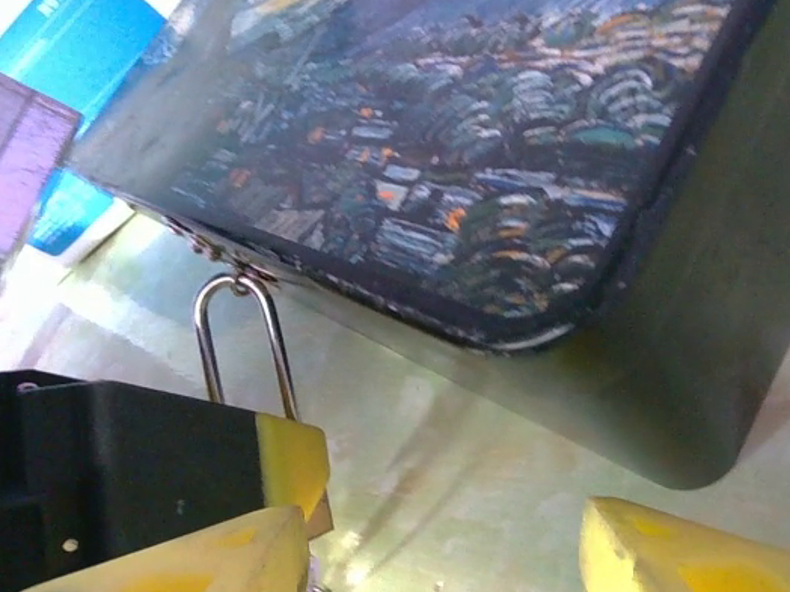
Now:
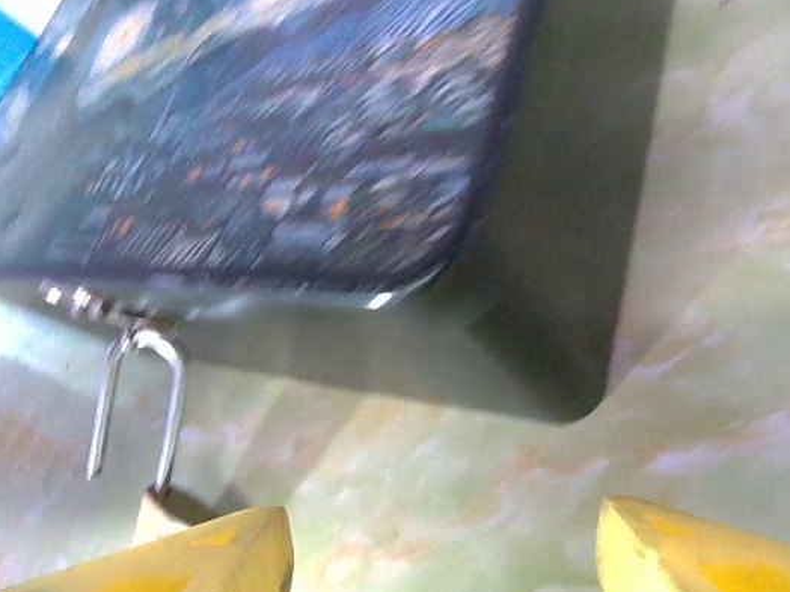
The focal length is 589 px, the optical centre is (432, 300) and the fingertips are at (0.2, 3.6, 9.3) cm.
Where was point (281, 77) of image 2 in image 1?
[428, 37]
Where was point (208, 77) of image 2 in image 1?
[354, 23]
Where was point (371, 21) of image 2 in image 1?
out of view
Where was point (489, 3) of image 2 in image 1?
out of view
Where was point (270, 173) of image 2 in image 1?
[391, 154]
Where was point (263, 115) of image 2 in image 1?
[399, 80]
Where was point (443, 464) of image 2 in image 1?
[574, 527]
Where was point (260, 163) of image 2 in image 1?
[383, 138]
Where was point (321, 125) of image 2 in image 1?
[458, 107]
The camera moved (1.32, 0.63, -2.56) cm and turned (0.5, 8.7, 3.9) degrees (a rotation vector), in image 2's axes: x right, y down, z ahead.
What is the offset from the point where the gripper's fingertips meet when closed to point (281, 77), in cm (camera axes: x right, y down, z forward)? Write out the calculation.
Same point in image 1: (428, 37)
Lens distortion: small
With the camera's turn undone = (428, 37) rotated by (-0.5, -8.7, -3.9) degrees = (320, 43)
Parallax in x = 320 - 281 = 39 px
Pixels from centre = 320 - 432 = -112 px
Depth = (focal length * move right - pixels from centre * move ahead) / parallax = (589 * 1.32 - (-112) * (-2.56)) / 39 = (777.48 - 286.72) / 39 = 490.76 / 39 = 12.6 cm
Right of the camera = (x - centre x) * depth / focal length = (281 - 432) * 12.6 / 589 = -3.2 cm
Down from the camera = (y - centre y) * depth / focal length = (77 - 300) * 12.6 / 589 = -4.8 cm
Offset = (right, down, depth) - fingertips = (-3.2, -4.8, 12.6) - (0.2, 3.6, 9.3) = (-3.4, -8.4, 3.3) cm
If I closed now, would that point be between the fingertips? no
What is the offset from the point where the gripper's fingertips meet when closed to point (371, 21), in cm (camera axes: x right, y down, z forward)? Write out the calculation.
Same point in image 1: out of view, so can't triangulate
Estimated depth: about 12.3 cm
Right of the camera = (x - centre x) * depth / focal length = (371 - 432) * 12.3 / 589 = -1.3 cm
Down from the camera = (y - centre y) * depth / focal length = (21 - 300) * 12.3 / 589 = -5.8 cm
Offset = (right, down, depth) - fingertips = (-1.3, -5.8, 12.3) - (0.2, 3.6, 9.3) = (-1.5, -9.4, 3.0) cm
If I closed now, would that point be between the fingertips? no
